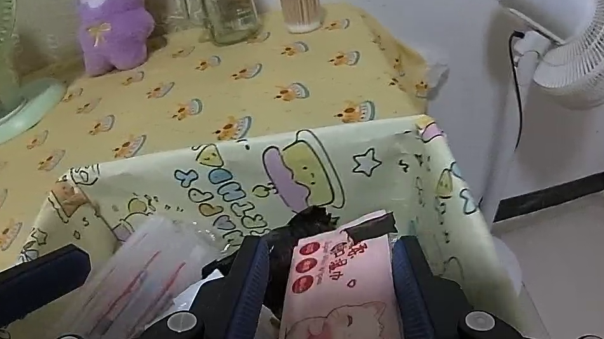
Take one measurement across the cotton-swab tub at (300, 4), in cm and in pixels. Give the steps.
True size ≈ 5.6 cm
Edges: (281, 9), (320, 1)
Size in the image = sqrt((320 - 281)^2 + (9 - 1)^2) = 40 px
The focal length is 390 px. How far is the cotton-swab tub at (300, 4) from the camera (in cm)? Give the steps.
Distance = focal length * true size / size in the image = 390 * 5.6 / 40 = 54.6 cm
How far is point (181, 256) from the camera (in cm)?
15.0
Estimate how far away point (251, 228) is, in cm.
20.0
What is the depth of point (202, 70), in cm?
48.5
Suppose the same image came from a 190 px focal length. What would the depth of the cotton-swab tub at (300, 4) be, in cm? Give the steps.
Distance = focal length * true size / size in the image = 190 * 5.6 / 40 = 26.6 cm
